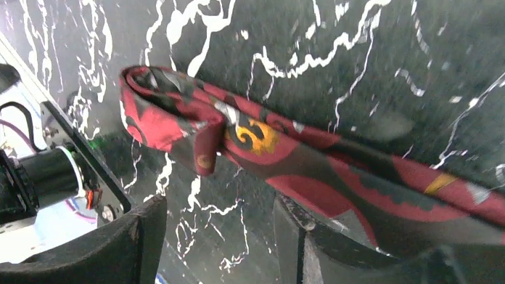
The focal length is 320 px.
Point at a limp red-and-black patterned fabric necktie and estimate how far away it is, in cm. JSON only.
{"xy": [192, 120], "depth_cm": 17.5}
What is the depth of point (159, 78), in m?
0.206
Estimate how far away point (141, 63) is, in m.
0.234
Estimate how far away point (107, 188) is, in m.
0.345
